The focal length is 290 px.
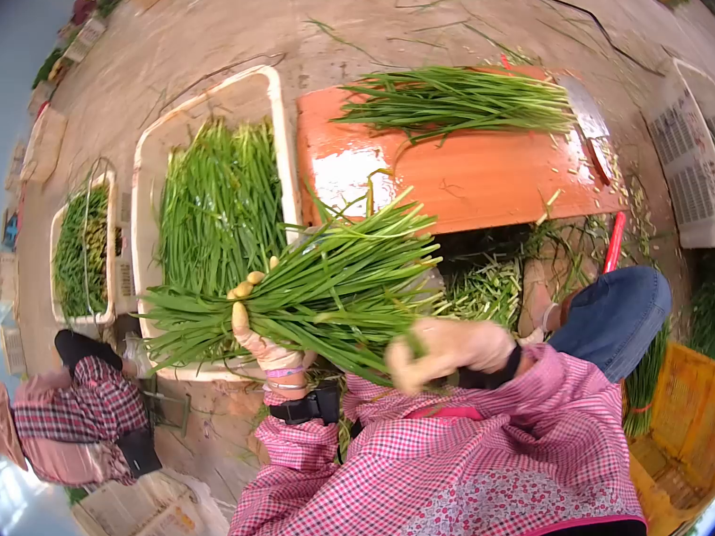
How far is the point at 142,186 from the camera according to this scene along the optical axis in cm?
60.8

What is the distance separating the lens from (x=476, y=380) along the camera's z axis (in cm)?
33.6

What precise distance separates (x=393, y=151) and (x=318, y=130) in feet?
0.578

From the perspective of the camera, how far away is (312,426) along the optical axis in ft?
1.121

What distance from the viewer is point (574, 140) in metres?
0.481

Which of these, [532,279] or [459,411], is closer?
[459,411]

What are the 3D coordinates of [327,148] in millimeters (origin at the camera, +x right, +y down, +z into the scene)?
(-64, -260, 596)

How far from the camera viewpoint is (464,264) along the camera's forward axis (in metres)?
0.755

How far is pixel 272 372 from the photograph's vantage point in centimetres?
37.7

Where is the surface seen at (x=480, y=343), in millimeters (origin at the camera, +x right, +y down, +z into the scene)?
(133, 82, 290)

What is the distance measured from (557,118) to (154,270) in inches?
41.15

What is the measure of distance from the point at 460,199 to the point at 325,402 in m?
0.432

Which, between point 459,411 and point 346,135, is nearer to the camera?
point 459,411

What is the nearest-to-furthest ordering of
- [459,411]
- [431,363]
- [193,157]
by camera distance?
[431,363] < [459,411] < [193,157]

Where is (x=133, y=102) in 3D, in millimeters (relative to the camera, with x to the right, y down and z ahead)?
(-1263, -927, 1086)

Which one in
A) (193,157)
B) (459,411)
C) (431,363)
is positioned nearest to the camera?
(431,363)

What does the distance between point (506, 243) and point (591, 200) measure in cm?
29.6

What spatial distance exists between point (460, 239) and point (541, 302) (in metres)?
0.285

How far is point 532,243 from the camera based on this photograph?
753mm

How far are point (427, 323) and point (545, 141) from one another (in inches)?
20.01

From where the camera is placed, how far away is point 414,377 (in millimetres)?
268

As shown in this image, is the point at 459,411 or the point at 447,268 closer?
the point at 459,411

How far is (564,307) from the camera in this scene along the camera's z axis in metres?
0.520
